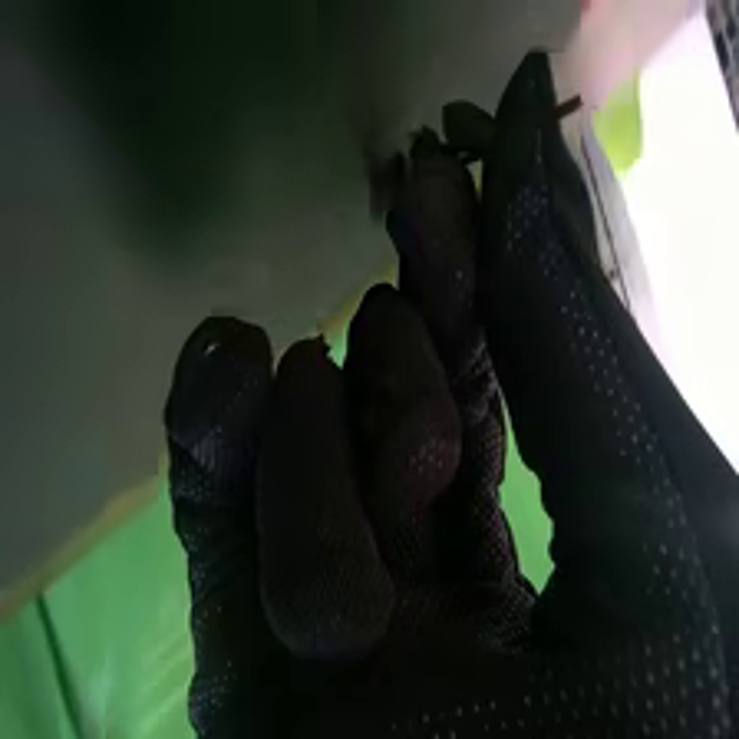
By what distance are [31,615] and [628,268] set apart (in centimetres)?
312.8

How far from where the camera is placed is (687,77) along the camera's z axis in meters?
2.644

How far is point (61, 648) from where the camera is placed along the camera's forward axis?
108.3cm

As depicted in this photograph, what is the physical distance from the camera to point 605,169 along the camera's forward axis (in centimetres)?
250.0

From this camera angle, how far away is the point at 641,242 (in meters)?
2.423

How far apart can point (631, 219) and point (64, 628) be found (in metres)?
3.169

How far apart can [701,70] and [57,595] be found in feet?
13.136

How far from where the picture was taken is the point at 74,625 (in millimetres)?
1096

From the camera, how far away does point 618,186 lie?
251.3cm

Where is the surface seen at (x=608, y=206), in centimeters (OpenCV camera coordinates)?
(157.5, -60.5, 247.3)

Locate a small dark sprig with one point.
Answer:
(470, 127)

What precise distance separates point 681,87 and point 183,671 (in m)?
3.549

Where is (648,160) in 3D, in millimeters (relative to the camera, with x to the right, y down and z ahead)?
(1860, -787, 2495)

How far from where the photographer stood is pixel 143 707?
1129 mm

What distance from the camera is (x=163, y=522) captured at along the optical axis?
1.167m
